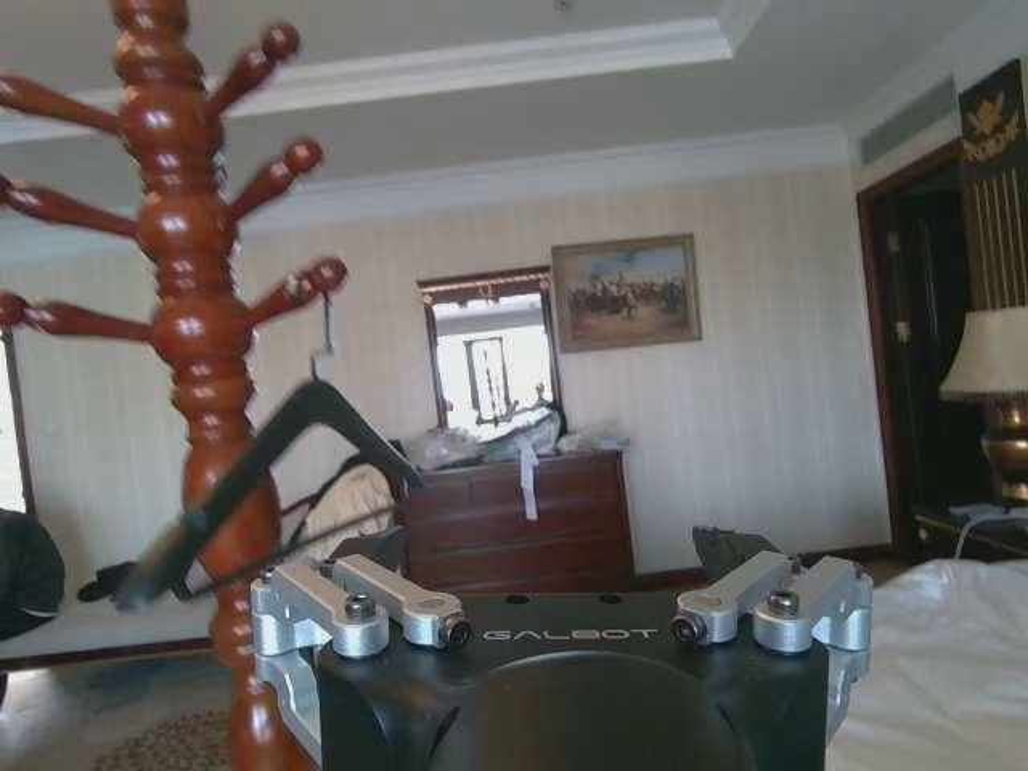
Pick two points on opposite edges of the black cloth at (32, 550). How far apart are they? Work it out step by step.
True size ~ 43.4 cm
Endpoints: (32, 518), (32, 611)
Size in the image = 611 - 518 = 93 px
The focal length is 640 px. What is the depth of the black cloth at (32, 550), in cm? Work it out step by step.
Distance = focal length * true size / size in the image = 640 * 43.4 / 93 = 298.7 cm
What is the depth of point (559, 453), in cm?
324.3
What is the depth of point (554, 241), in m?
3.64
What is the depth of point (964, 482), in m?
3.41
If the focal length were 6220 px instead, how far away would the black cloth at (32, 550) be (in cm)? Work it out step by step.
Distance = focal length * true size / size in the image = 6220 * 43.4 / 93 = 2902.7 cm
